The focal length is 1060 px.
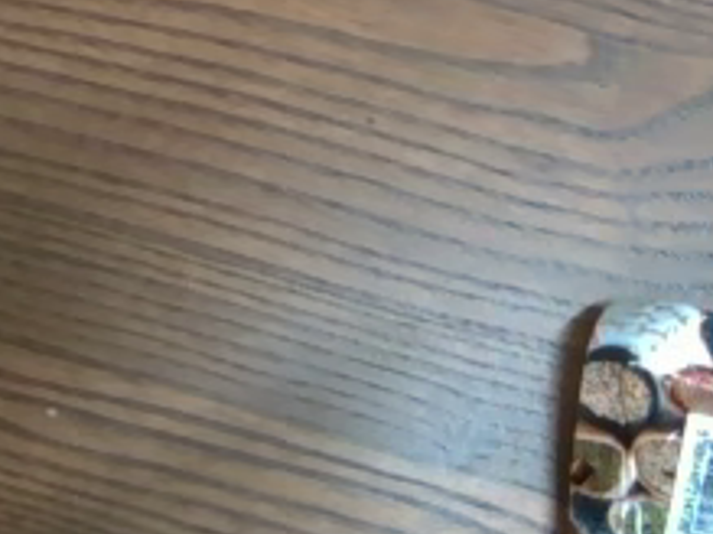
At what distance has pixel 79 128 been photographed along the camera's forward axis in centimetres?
29.1

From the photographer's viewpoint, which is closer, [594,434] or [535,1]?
[594,434]

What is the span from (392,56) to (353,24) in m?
0.01

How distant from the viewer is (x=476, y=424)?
0.963 feet

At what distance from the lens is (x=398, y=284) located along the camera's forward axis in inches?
11.62

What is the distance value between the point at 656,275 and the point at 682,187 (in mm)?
25

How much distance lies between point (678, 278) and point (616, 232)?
0.068ft

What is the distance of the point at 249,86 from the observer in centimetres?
29.7

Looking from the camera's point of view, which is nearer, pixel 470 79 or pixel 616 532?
pixel 616 532

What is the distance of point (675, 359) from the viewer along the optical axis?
27.8cm

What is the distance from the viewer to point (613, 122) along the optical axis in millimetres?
306

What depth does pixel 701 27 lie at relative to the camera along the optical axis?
311mm

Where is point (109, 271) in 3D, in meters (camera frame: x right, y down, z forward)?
(-0.069, 0.001, 0.288)

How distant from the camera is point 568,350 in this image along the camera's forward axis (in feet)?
0.98

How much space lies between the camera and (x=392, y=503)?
28.9 centimetres

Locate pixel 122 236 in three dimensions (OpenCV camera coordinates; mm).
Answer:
(-65, -9, 289)

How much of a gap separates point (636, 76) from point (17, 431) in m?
0.20

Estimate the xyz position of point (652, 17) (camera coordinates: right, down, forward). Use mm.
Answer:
(78, -67, 310)

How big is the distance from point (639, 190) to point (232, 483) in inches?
5.36

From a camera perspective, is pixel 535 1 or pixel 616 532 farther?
pixel 535 1

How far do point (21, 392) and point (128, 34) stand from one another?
0.341 feet
